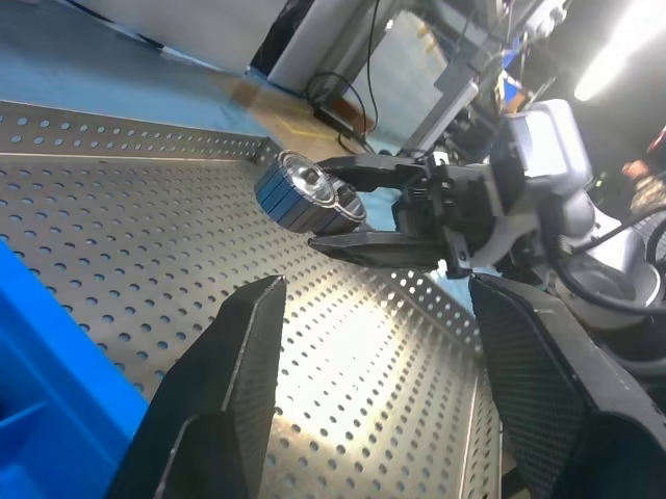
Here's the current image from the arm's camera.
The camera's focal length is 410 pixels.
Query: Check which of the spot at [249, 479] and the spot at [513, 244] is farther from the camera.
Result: spot at [513, 244]
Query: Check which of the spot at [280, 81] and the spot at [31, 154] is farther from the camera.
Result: spot at [280, 81]
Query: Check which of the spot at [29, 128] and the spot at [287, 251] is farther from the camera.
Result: spot at [287, 251]
